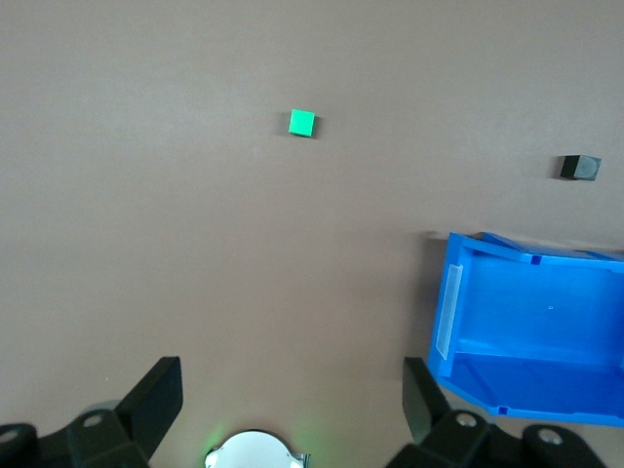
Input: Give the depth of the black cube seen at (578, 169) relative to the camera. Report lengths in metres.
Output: about 0.576 metres
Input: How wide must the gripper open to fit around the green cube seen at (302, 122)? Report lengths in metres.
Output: about 0.037 metres
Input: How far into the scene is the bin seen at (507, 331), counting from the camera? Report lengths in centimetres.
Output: about 66.4 centimetres
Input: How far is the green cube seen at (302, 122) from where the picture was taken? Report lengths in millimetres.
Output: about 571 millimetres
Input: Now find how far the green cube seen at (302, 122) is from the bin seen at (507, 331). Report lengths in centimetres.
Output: about 50.3 centimetres
